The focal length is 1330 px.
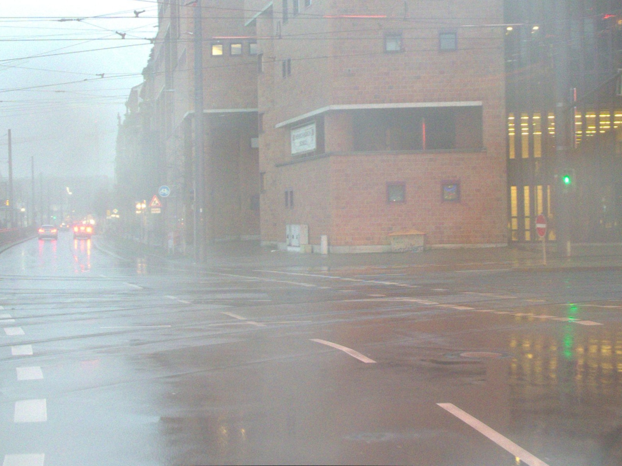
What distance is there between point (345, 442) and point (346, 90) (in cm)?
5052

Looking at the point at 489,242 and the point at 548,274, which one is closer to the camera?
the point at 548,274

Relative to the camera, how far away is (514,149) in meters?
58.5

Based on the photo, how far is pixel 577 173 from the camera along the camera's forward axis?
50315mm

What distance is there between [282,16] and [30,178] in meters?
27.0

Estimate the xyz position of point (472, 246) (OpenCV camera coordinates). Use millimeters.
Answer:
(7095, 596, 58719)

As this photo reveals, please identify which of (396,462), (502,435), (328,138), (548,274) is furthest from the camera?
(328,138)

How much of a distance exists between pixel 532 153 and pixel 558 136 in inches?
53.2

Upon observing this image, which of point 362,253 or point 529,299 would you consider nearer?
point 529,299

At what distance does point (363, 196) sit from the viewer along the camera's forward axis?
59.1 meters

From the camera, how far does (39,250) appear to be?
50.3 metres

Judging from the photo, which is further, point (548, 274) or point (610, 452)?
point (548, 274)

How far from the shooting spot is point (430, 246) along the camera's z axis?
188 feet

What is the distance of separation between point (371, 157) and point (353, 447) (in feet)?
165

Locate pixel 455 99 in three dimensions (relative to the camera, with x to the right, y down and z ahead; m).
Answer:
(6.37, -5.84, 58.65)

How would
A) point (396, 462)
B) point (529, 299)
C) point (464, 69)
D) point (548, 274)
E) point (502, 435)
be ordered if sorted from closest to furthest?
point (396, 462), point (502, 435), point (529, 299), point (548, 274), point (464, 69)

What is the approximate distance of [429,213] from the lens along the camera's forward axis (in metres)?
58.8

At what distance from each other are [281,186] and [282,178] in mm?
452

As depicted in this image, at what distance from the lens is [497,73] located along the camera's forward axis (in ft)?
192

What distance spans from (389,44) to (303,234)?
1128cm

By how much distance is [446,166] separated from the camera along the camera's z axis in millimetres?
58787

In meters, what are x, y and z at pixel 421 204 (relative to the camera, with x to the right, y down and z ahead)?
(4.90, -1.25, 58.85)

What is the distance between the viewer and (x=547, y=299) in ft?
80.0
